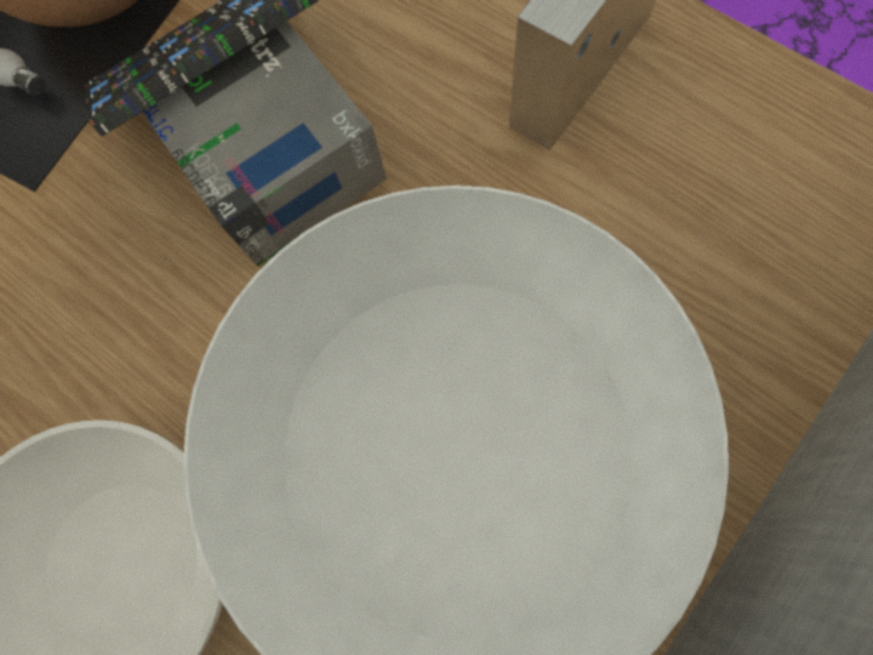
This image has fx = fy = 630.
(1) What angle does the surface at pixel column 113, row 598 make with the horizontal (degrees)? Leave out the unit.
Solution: 0
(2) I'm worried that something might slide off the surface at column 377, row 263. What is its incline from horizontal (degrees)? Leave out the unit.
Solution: 78
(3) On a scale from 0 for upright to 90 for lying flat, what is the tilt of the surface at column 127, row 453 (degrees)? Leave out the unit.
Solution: 40
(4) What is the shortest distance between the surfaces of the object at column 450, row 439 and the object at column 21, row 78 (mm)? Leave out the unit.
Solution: 258
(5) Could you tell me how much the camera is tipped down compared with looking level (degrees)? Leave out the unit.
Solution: 74
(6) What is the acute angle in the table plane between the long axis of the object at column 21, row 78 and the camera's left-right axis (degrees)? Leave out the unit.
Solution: 32
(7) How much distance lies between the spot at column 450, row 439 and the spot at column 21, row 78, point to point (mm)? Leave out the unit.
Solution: 370
